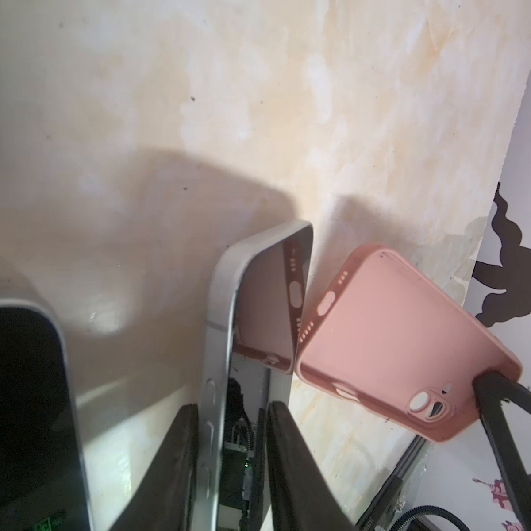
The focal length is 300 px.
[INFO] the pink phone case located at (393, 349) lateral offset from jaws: right: 97 millimetres
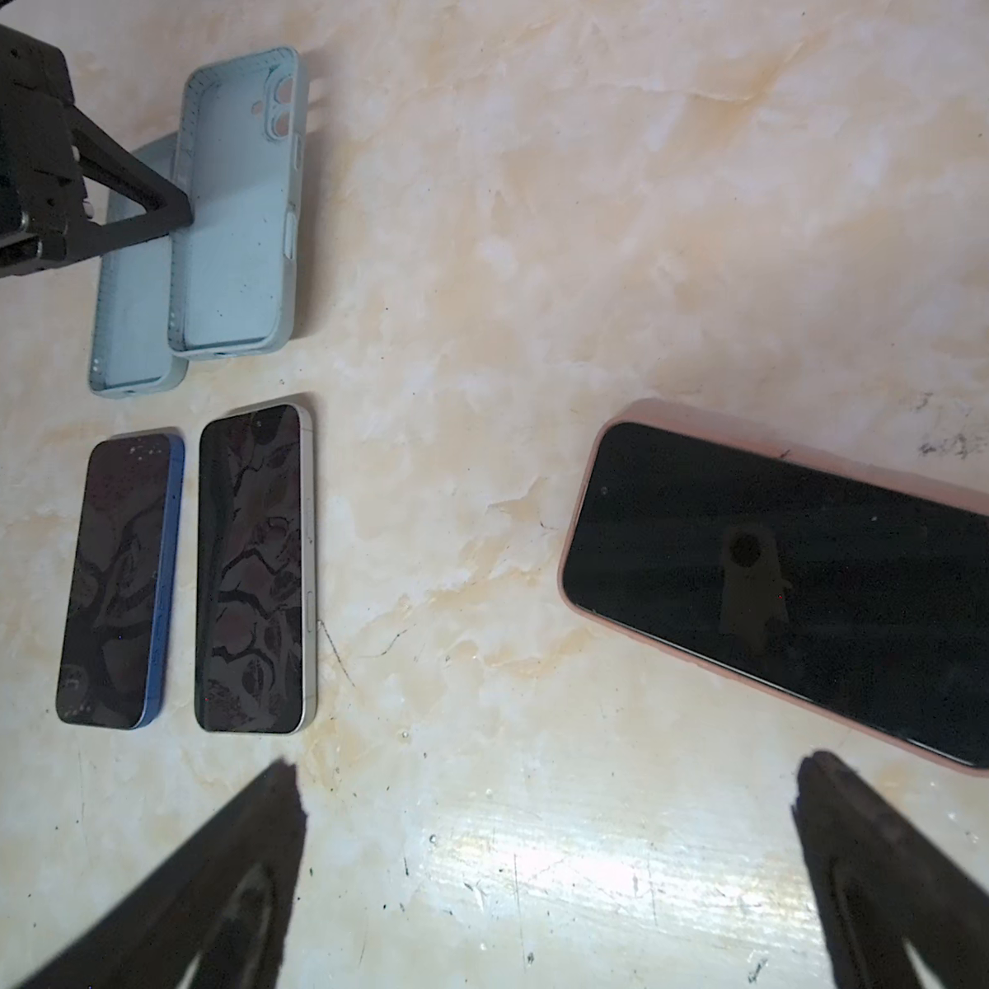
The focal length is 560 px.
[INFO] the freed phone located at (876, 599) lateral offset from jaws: right: 107 millimetres
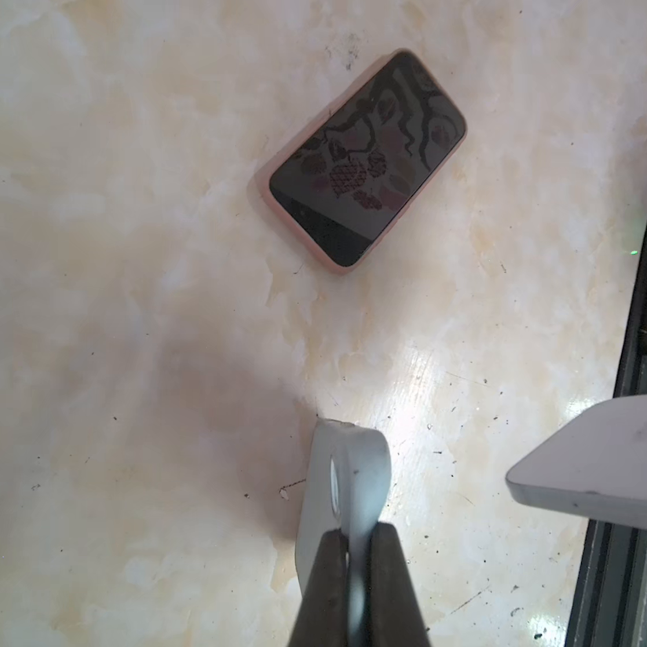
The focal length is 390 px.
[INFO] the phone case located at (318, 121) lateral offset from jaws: left: 19 millimetres
